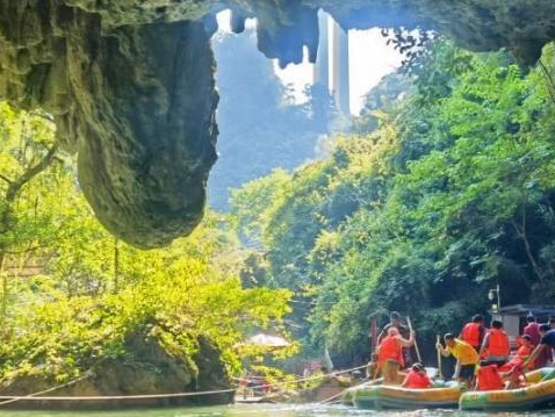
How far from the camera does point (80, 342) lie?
22.1 m

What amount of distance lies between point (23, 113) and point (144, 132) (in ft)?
40.2

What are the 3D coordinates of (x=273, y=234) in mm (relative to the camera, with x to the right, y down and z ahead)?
(-222, 1411, 50657)

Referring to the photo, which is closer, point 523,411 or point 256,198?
point 523,411

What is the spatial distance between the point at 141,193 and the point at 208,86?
1552mm

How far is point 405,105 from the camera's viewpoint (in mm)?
40325

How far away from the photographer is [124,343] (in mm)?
22423

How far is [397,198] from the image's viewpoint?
35992mm

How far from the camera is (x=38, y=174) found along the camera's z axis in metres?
22.7

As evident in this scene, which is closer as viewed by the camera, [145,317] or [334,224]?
[145,317]

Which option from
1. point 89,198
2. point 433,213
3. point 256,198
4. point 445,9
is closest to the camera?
point 445,9

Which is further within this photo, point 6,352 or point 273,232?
point 273,232

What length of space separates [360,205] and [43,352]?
24.2 m

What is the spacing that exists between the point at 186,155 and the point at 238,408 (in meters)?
11.5

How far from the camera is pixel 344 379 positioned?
32.7 m

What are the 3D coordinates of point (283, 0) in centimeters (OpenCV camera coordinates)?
(6, -195, 872)

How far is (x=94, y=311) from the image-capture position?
2308 centimetres

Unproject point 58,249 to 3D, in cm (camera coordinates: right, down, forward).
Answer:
(-546, 102, 2305)

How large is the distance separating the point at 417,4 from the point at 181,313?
16.0 meters

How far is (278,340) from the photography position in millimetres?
29620

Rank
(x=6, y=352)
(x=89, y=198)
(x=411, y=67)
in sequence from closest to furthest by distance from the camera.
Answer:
(x=89, y=198) < (x=411, y=67) < (x=6, y=352)

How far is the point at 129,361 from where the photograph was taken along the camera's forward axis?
22.1 metres

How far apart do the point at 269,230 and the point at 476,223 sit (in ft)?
71.6
